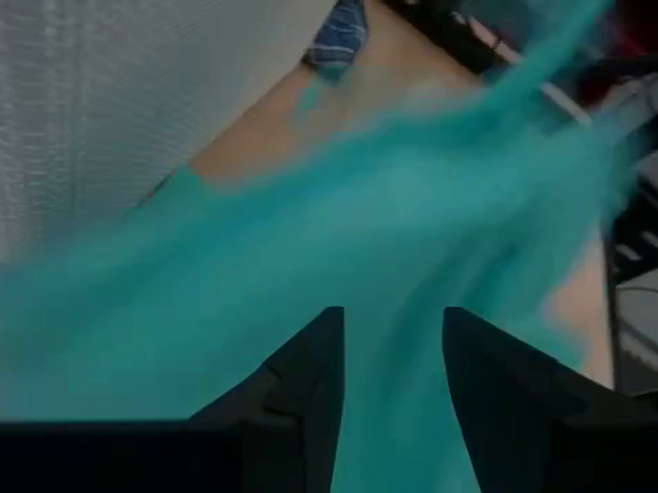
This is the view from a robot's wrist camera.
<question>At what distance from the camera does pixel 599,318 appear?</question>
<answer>490 millimetres</answer>
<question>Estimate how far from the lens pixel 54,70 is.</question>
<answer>127 millimetres</answer>
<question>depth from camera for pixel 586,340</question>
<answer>457 millimetres</answer>
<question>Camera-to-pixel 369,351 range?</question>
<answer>322 millimetres</answer>
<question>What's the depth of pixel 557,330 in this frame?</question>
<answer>443 millimetres</answer>
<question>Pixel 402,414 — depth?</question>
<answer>310 millimetres</answer>
